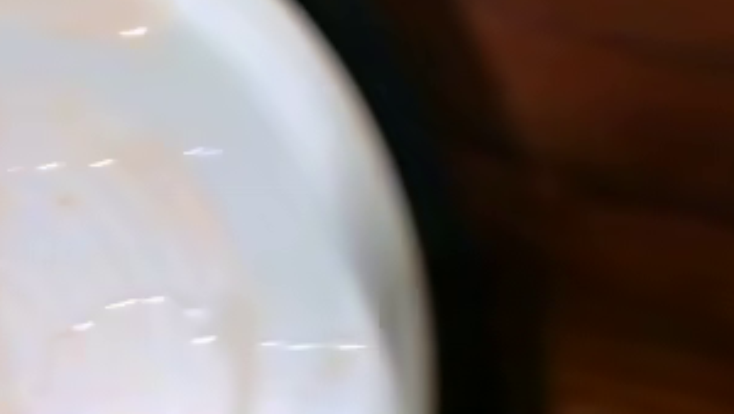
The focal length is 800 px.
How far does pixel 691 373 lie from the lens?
13.8cm

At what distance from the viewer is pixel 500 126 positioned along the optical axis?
0.480ft

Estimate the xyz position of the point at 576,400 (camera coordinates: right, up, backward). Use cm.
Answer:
(3.6, -3.4, -14.1)

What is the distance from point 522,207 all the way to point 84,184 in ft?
0.272

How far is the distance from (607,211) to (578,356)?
26 mm

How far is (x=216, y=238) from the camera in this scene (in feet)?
0.484

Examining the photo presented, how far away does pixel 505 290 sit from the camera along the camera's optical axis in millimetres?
144

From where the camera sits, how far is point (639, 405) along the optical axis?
13.9cm

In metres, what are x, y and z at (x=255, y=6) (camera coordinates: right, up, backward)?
(-0.020, 0.036, -0.141)

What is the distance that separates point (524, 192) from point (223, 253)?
0.183 ft

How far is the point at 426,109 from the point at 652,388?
0.062m

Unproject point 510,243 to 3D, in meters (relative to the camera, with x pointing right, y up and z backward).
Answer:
(0.025, -0.007, -0.144)

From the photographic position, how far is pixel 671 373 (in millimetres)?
139

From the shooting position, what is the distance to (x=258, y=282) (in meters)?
0.146

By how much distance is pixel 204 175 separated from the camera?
5.81 inches

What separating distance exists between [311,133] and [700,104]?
0.067 meters

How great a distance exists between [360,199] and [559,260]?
36mm

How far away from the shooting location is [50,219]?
0.499 ft
